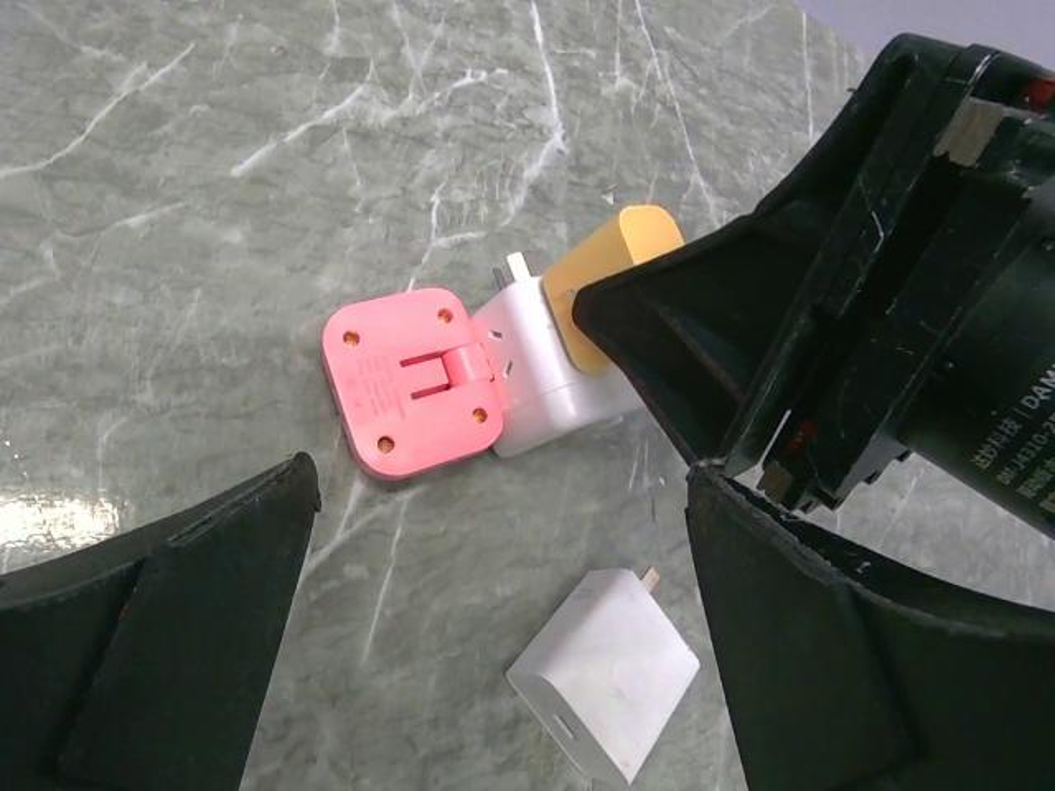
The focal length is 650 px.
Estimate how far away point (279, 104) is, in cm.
26.3
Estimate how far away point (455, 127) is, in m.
0.312
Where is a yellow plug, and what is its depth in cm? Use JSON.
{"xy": [638, 234], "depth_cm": 19.8}
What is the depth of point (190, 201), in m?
0.232
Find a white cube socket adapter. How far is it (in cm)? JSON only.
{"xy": [605, 671], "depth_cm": 23.1}
